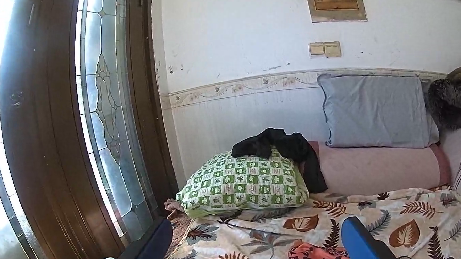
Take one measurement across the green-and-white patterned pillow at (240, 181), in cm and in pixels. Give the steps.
True span ≈ 21.5 cm
Endpoints: (238, 158), (244, 208)
Span in pixels = sqrt((244 - 238)^2 + (208 - 158)^2) = 50 px
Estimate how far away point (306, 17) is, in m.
0.932
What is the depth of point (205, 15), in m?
1.055
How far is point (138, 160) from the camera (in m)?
1.078
